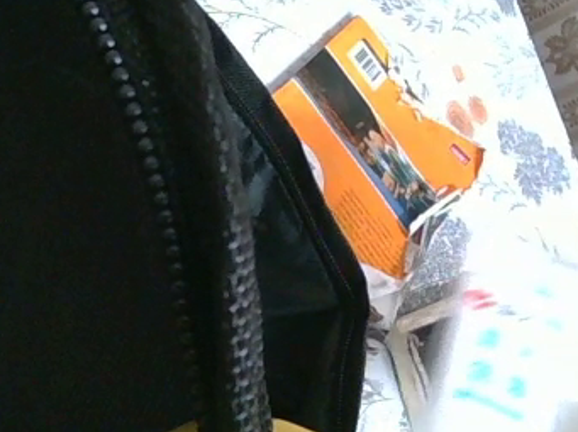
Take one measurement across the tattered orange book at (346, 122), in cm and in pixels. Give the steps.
Physical size: about 14.7 cm
Edges: (293, 64), (428, 212)
Size in the image = sqrt((428 - 293)^2 + (212 - 64)^2) = 200 px
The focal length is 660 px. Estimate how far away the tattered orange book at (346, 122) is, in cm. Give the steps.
Distance from the camera = focal length * physical size / size in the image = 660 * 14.7 / 200 = 48.5 cm
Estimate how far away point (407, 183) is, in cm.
48.3
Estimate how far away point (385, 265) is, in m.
0.439
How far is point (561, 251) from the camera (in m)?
0.625
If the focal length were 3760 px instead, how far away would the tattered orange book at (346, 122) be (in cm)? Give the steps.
Distance from the camera = focal length * physical size / size in the image = 3760 * 14.7 / 200 = 276.4 cm
